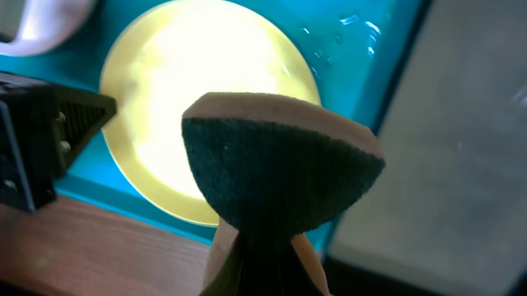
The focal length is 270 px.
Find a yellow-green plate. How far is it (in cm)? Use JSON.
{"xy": [200, 46], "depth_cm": 21.2}
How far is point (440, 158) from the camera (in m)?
0.216
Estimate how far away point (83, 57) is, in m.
0.235
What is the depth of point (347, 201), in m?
0.075
